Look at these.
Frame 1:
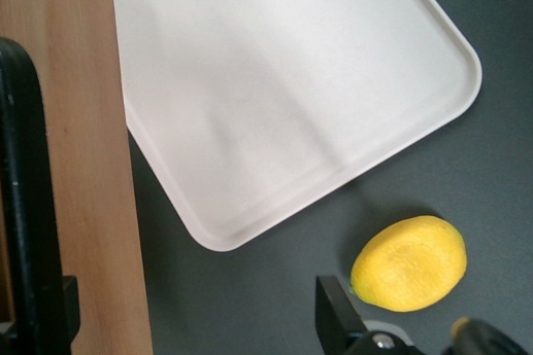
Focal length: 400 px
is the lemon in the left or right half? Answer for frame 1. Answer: right
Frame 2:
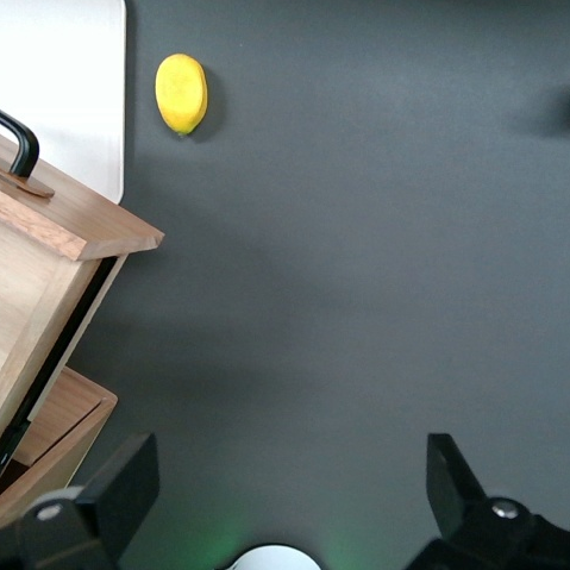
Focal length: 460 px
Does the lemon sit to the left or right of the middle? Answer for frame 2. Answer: left
